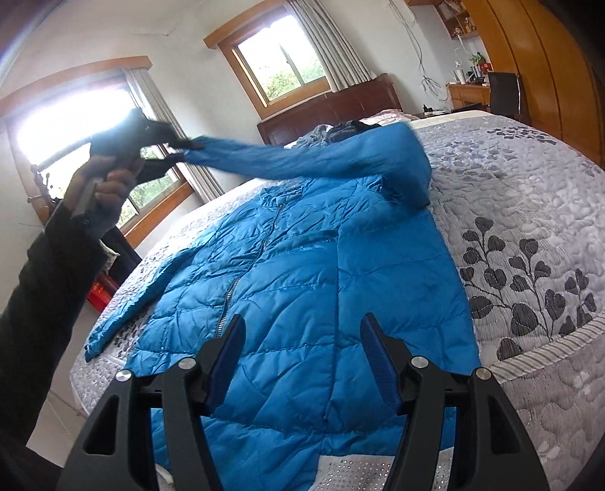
How do the surface at x=112, y=269 and the surface at x=348, y=133 compare, which is closer to the camera?
The surface at x=348, y=133.
Give me the depth of the surface at x=196, y=180. Answer in inches.
~82.4in.
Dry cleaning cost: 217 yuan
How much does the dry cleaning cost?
217 yuan
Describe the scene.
A bedroom is seen from a gripper camera, with a padded garment spread out on a bed. At the left, a hand holds another gripper that is lifting one of the sleeves. Bright windows with curtains and some wooden furniture are in the background.
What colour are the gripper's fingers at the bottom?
They are black.
Please tell me the depth of the blue puffer jacket @ x=303, y=272 as seen from the camera. Answer in inches.
~9.1in.
what depth is the surface at x=447, y=173 at
Answer in inches.
~12.0in.
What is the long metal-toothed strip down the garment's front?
A zipper.
